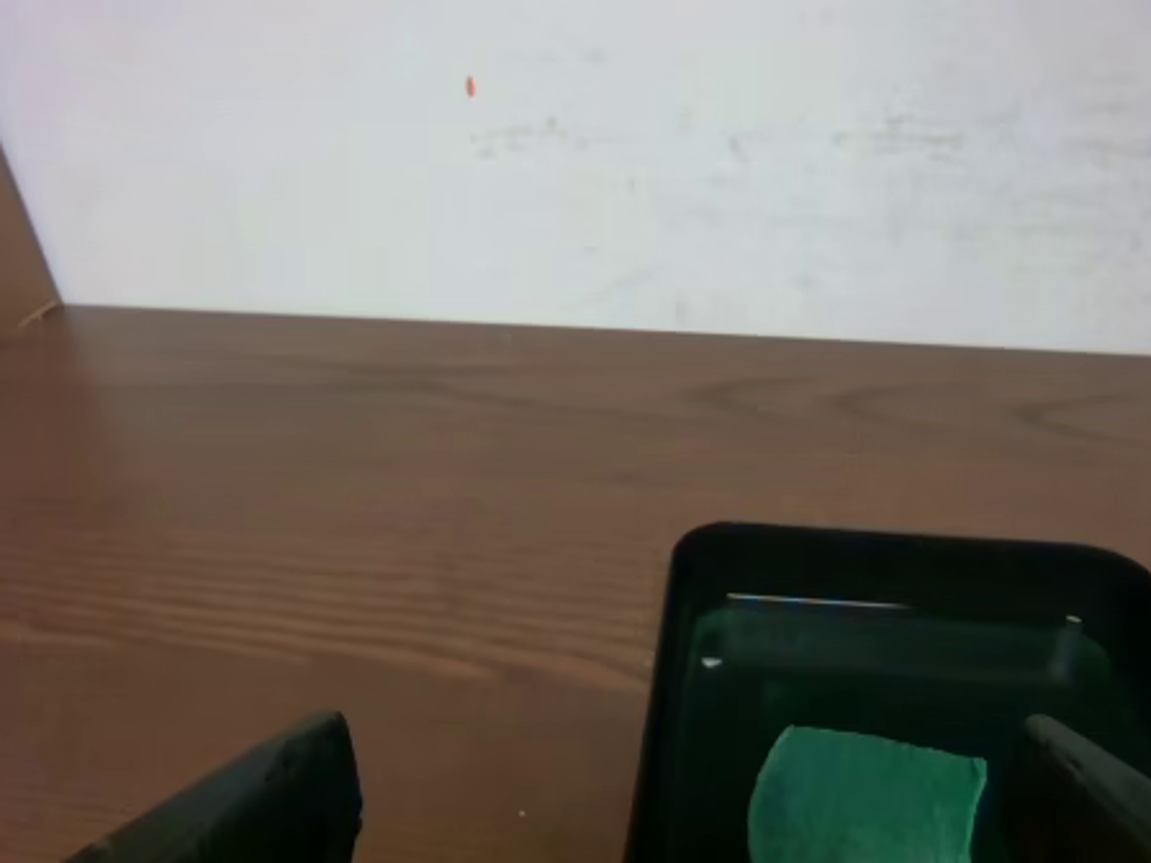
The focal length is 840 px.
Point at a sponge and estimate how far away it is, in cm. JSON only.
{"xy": [861, 823], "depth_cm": 23.1}
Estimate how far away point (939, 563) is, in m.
0.338
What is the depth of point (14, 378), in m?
0.542
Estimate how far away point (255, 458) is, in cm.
46.0
